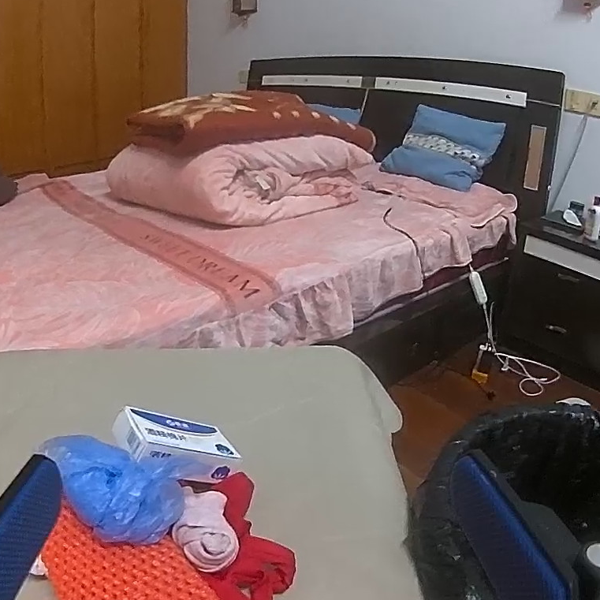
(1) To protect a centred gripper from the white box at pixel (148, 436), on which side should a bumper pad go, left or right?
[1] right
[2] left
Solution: 2
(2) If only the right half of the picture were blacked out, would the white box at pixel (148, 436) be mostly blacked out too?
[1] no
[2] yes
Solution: 1
